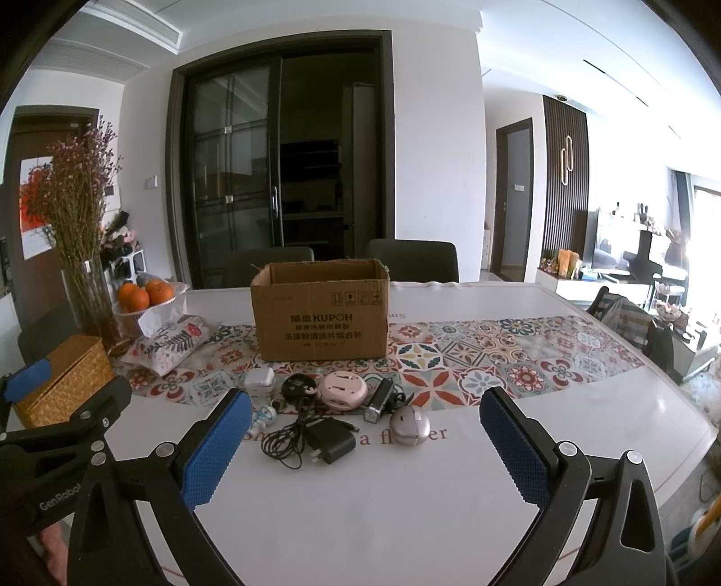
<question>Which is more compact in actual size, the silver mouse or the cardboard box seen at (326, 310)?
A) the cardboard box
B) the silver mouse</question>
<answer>B</answer>
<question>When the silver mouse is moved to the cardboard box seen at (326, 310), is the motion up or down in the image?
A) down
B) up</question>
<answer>B</answer>
